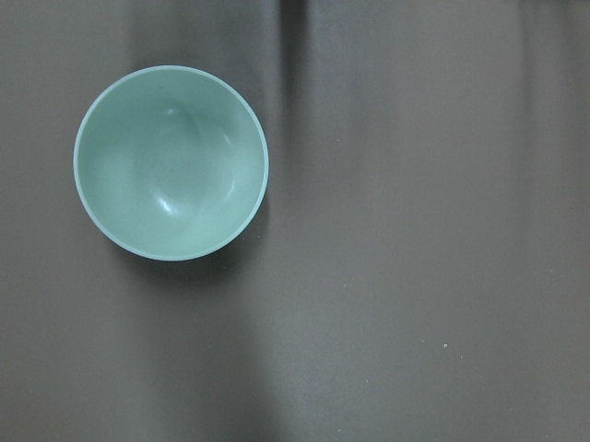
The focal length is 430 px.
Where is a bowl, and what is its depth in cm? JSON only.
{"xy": [171, 154], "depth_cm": 35.0}
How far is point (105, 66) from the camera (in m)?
0.35
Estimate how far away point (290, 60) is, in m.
0.35
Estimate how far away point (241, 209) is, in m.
0.32
